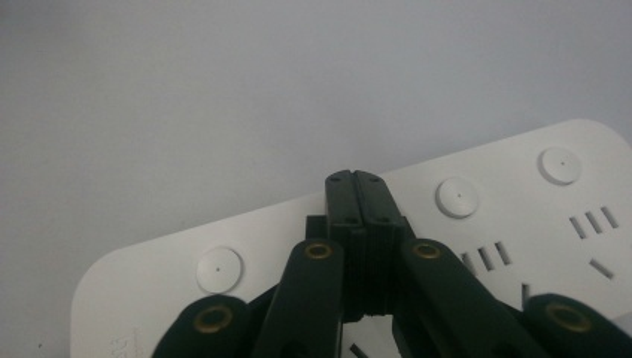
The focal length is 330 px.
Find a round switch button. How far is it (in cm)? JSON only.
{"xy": [456, 197], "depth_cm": 11.3}
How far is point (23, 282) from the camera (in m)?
0.13
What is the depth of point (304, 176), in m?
0.15
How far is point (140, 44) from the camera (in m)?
0.18
